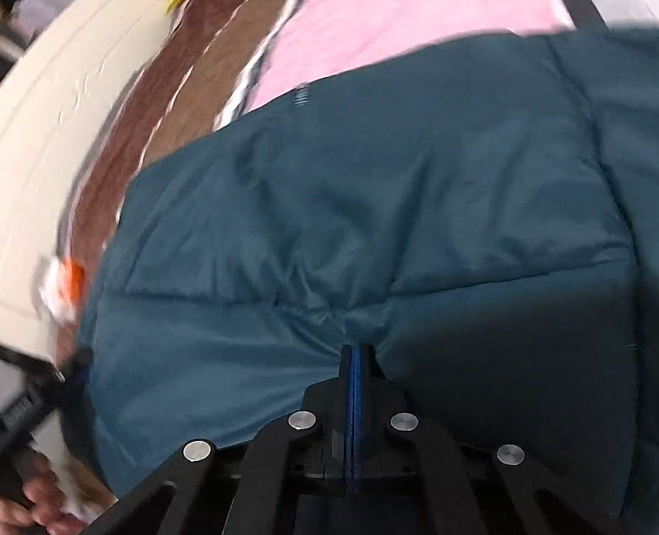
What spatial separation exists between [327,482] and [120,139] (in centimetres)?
90.4

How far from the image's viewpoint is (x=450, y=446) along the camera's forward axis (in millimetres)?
68

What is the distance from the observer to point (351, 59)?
261 millimetres

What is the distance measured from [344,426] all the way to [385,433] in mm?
11

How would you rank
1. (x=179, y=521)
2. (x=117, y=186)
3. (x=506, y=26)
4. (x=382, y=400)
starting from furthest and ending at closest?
(x=117, y=186)
(x=506, y=26)
(x=382, y=400)
(x=179, y=521)

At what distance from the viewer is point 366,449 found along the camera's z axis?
0.247 feet

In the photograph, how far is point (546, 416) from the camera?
0.293 ft

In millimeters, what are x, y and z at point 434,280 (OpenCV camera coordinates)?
(39, 5, 122)

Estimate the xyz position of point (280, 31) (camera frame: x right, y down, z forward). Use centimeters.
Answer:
(-7.6, -32.8, 38.6)

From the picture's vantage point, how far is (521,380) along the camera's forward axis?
98 millimetres

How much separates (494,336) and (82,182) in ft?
3.336

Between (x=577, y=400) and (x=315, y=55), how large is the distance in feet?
1.174

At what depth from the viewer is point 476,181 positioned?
4.73 inches

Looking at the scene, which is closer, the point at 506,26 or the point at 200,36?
the point at 506,26

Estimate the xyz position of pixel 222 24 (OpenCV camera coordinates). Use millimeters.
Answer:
(-302, -642, 695)

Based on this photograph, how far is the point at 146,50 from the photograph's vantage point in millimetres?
1001

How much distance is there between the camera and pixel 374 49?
249 mm

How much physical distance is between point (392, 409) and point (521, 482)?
0.042 metres

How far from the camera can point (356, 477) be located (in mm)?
68

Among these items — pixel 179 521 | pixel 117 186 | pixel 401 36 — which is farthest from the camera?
pixel 117 186

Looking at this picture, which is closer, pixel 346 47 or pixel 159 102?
pixel 346 47

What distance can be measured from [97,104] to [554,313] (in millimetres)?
1365

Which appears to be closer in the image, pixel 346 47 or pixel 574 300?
pixel 574 300
